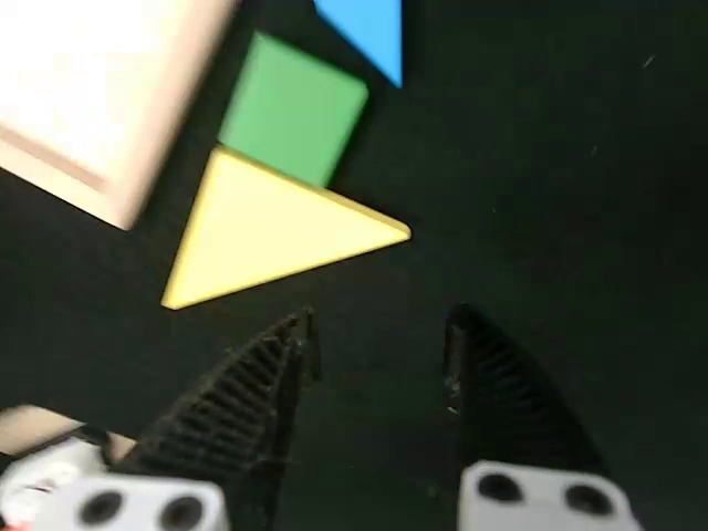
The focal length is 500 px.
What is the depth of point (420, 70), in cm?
15.0
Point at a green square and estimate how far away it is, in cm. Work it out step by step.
Position in the image: (293, 104)
Edges: (265, 164), (315, 58)
Size in pixels = √((315 - 265)² + (164 - 58)²) = 117 px
Physical size ≈ 3.5 cm
Depth = focal length · physical size / size in pixels = 500 · 3.5 / 117 = 15.0 cm
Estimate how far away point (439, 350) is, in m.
0.199
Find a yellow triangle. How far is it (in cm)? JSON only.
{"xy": [272, 232], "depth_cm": 17.5}
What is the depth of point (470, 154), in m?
0.161
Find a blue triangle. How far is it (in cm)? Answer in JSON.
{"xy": [364, 27], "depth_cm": 14.0}
